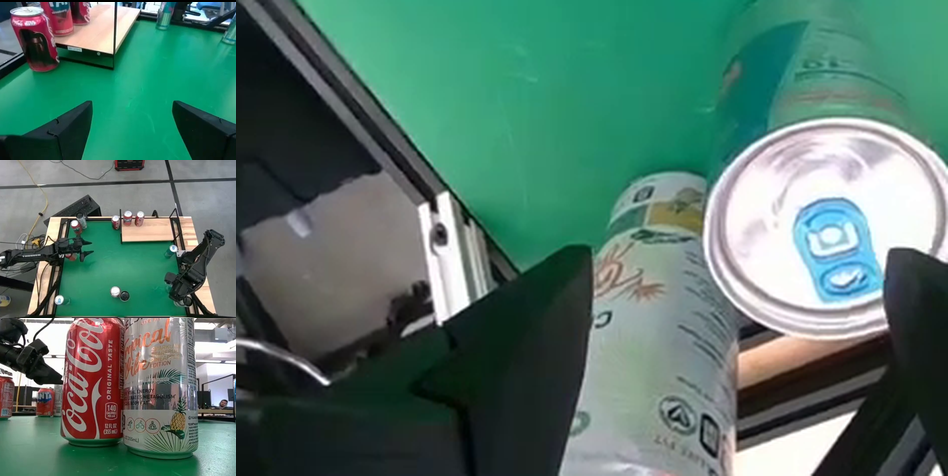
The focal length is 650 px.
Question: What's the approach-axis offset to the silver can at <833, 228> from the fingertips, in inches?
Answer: 0.9 inches.

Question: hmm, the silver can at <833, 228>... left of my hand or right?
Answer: Pretty sure it's right.

